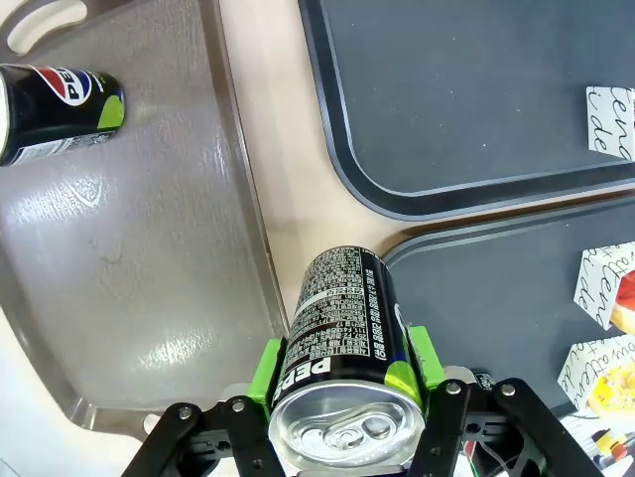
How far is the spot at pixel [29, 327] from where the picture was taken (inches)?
Roughly 10.8 in.

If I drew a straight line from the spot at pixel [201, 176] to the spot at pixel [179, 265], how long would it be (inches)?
I'd say 2.8 in.

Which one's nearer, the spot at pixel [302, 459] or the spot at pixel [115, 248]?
The closer one is the spot at pixel [302, 459].

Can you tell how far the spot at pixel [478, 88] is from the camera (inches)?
8.3 in from the camera.

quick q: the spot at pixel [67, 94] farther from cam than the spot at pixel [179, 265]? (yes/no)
No

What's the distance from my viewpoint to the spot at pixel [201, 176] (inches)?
The depth is 9.1 in.

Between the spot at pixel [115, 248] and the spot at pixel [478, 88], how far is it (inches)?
About 11.4 in, straight-line.

